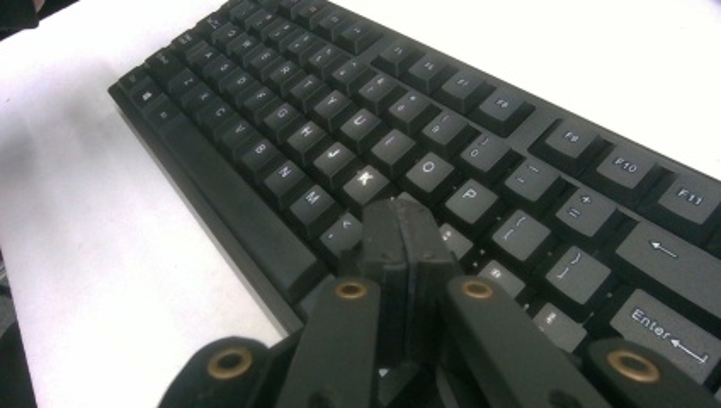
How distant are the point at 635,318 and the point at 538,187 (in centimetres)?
4.5

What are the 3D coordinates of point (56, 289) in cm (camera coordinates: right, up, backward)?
(-13.9, -4.0, -16.9)

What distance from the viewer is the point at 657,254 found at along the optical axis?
0.10 meters

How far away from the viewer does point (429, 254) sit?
0.08 meters

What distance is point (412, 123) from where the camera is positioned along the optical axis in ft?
0.48

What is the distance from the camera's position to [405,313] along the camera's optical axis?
0.256ft

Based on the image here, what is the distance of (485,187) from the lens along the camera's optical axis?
0.428 ft

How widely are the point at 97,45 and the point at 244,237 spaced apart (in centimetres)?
24.8

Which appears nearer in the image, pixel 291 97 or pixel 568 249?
pixel 568 249

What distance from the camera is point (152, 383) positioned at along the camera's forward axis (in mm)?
137

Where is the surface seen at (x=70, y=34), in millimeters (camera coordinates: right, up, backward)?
(-234, 137, -296)

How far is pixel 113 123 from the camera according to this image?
22.5 centimetres

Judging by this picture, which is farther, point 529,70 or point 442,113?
point 529,70

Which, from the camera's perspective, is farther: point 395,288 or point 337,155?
point 337,155

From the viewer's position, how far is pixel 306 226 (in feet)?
0.44

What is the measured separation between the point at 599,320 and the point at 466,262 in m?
0.04

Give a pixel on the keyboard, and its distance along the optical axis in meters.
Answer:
(442, 128), 0.142 meters

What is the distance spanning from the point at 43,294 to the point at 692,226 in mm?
252
